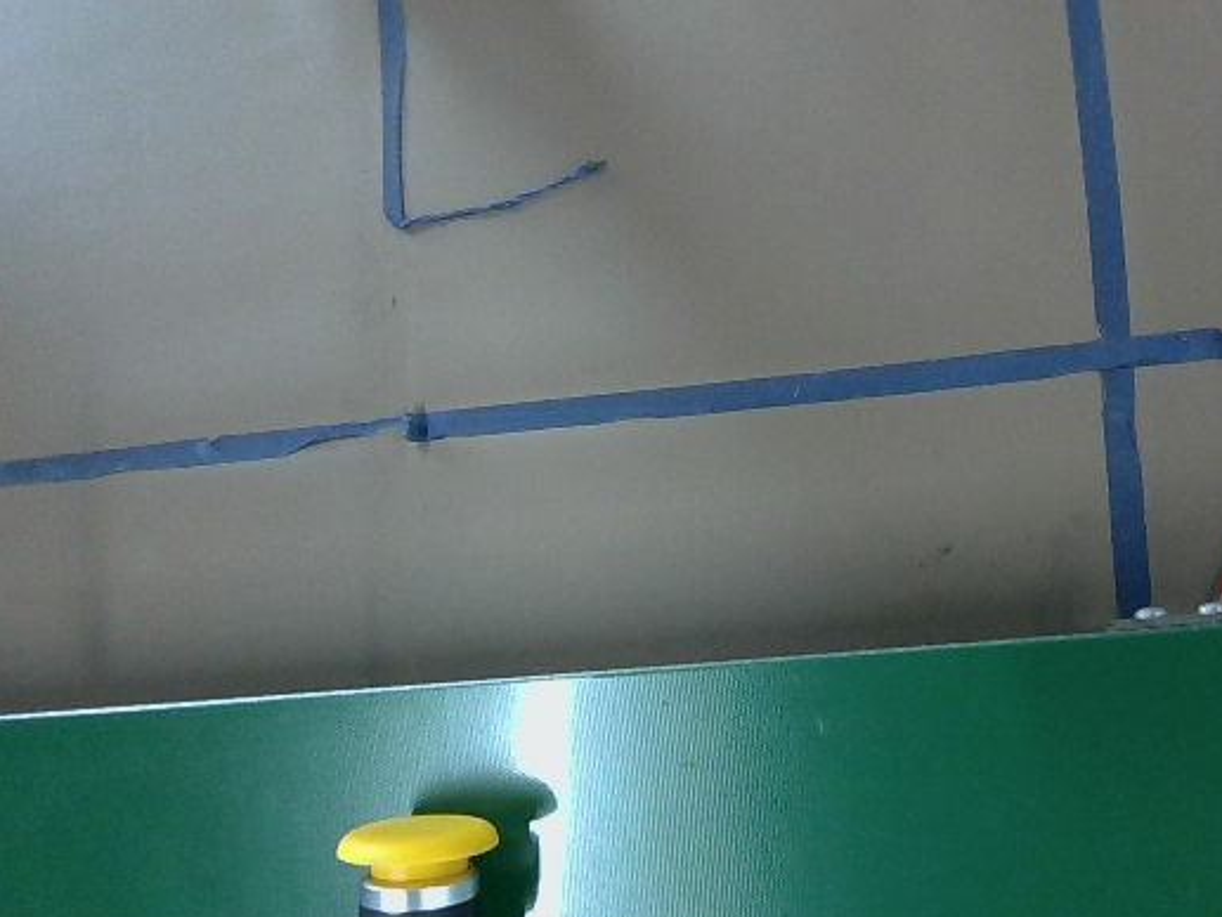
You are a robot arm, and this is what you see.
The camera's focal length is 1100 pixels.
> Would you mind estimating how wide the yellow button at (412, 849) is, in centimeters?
1.9 centimeters.
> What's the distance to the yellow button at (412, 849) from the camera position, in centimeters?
28.5 centimeters.
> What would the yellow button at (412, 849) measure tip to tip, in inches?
1.5 inches.
